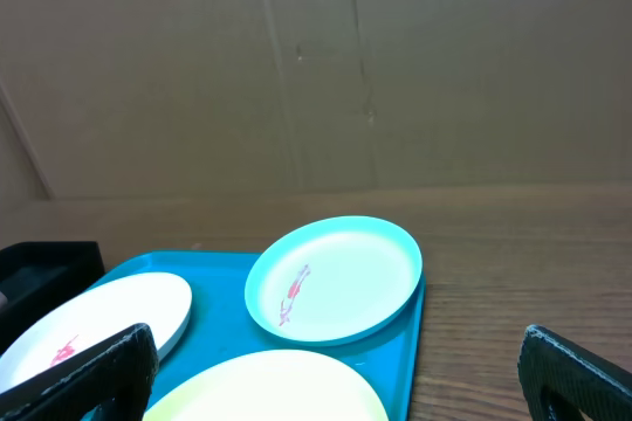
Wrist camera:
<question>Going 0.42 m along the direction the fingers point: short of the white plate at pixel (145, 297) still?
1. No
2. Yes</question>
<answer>1.</answer>
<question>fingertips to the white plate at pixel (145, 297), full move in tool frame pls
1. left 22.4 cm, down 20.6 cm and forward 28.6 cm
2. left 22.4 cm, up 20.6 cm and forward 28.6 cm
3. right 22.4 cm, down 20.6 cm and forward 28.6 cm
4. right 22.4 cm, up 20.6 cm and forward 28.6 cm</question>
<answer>1.</answer>
